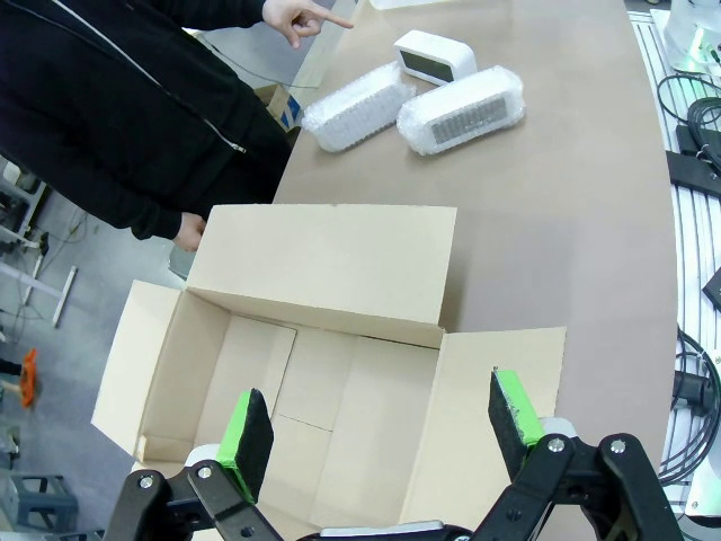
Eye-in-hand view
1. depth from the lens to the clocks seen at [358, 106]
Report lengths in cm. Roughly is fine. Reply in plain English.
From the lens, the clocks seen at [358, 106] are about 57 cm away.
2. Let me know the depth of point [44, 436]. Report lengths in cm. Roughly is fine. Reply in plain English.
In camera coordinates, point [44, 436] has a depth of 219 cm.
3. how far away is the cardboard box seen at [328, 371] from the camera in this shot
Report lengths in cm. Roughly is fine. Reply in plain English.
The estimated depth of the cardboard box seen at [328, 371] from the camera is 50 cm.
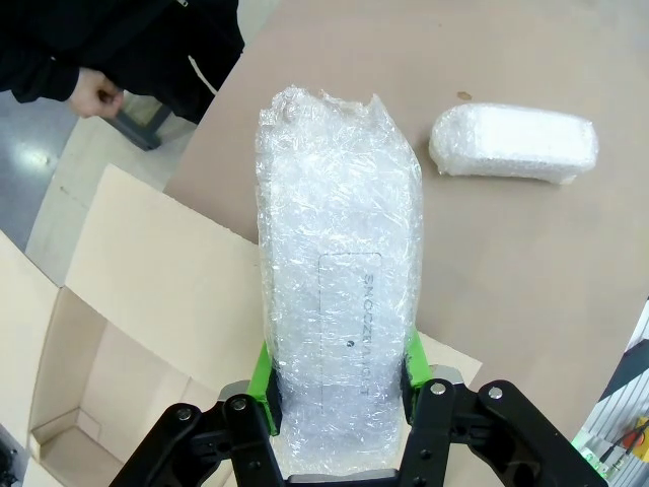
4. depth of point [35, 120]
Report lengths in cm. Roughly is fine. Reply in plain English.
From the lens, point [35, 120] is about 135 cm away.
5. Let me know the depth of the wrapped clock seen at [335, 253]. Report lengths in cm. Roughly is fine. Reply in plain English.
In camera coordinates, the wrapped clock seen at [335, 253] has a depth of 11 cm.
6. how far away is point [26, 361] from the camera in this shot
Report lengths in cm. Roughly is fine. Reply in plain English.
The estimated depth of point [26, 361] from the camera is 28 cm.
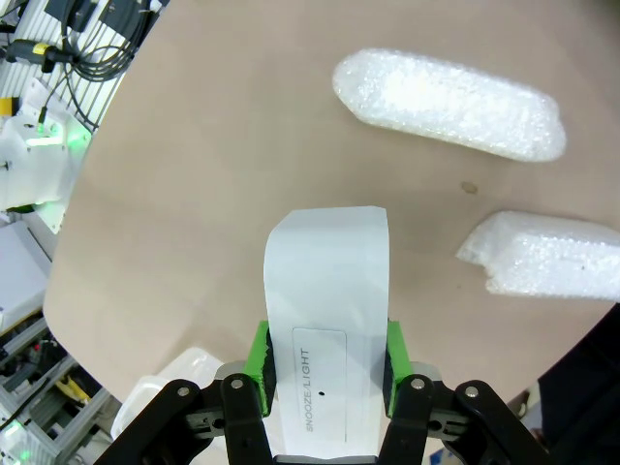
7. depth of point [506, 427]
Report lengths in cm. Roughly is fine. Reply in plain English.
From the lens, point [506, 427] is about 8 cm away.
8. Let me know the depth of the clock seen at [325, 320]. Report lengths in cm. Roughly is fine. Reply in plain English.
In camera coordinates, the clock seen at [325, 320] has a depth of 12 cm.
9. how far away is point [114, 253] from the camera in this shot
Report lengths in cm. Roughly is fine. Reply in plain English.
The estimated depth of point [114, 253] from the camera is 40 cm.
